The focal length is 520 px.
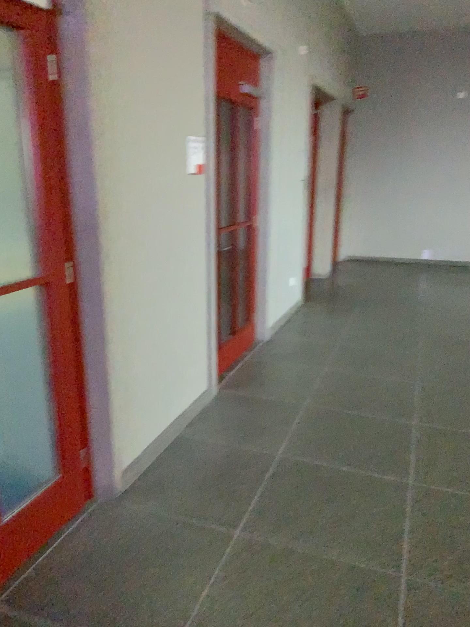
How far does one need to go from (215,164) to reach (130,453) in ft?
6.49

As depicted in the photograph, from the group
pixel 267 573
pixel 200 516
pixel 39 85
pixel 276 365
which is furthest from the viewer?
pixel 276 365

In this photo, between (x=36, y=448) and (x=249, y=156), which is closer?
(x=36, y=448)

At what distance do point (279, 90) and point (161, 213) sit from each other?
2513 millimetres

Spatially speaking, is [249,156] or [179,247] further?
[249,156]

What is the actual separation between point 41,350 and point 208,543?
1.06 m

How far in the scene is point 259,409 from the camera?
11.3 feet

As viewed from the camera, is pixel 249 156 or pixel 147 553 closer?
pixel 147 553

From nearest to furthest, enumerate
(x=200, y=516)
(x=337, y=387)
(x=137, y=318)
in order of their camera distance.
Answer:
(x=200, y=516), (x=137, y=318), (x=337, y=387)

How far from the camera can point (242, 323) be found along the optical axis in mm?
4504

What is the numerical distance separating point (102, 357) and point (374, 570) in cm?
144

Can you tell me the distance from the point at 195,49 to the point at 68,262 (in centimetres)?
170

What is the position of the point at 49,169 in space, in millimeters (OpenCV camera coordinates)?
(-709, -527, 1992)

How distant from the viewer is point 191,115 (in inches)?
121

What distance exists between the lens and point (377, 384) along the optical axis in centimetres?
381

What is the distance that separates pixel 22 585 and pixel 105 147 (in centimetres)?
179

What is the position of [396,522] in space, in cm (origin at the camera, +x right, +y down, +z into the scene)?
(73, 96, 233)

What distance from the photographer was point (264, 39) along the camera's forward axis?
14.1 feet

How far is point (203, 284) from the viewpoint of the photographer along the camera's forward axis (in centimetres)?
345

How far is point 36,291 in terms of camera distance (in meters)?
2.00

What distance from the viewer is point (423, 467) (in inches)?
109

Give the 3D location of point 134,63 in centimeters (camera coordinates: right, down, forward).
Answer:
(-46, -114, 243)

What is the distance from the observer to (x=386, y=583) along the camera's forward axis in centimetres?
199
